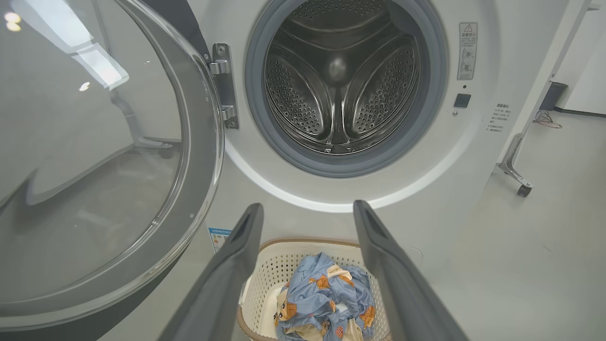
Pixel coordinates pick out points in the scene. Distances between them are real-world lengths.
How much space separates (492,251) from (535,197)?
0.502 m

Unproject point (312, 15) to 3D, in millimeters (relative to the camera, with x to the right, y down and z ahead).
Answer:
(14, -224, 356)

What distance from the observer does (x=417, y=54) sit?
0.367m

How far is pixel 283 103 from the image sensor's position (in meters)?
0.444

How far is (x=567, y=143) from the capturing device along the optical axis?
1569 mm

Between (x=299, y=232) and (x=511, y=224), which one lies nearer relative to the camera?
(x=299, y=232)

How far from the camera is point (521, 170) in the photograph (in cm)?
118.5

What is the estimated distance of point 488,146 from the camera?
402mm

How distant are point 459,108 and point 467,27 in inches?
4.82

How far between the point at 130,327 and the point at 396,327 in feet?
2.126

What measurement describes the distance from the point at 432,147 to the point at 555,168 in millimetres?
1379

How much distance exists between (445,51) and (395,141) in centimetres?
15.9

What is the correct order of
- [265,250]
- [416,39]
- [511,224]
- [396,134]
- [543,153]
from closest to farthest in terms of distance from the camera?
[416,39]
[396,134]
[265,250]
[511,224]
[543,153]

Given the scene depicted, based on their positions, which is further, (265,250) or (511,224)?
(511,224)

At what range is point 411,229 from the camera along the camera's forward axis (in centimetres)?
50.7

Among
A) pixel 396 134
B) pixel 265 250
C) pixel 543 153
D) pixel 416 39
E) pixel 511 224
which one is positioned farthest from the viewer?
pixel 543 153

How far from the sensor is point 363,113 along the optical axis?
0.457m

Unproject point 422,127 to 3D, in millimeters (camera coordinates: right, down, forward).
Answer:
(209, -63, 415)

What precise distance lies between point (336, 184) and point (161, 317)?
0.481 meters

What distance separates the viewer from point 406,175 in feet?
1.523

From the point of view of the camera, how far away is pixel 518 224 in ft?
2.688

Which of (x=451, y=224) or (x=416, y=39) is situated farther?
(x=451, y=224)

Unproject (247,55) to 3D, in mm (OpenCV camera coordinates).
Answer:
(-90, -177, 387)
